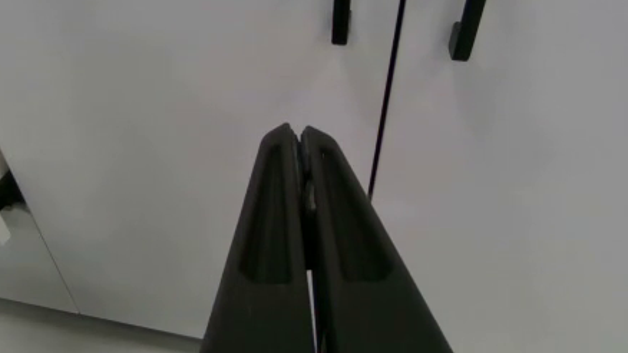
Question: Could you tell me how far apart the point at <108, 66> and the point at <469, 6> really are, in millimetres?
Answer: 270 mm

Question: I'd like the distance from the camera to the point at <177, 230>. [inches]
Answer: 19.7 in

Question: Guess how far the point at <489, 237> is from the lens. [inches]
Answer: 17.2 in

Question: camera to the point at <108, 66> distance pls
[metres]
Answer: 0.362 m

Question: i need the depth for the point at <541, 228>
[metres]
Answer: 0.420 m

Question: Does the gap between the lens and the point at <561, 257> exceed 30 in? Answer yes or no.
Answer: no

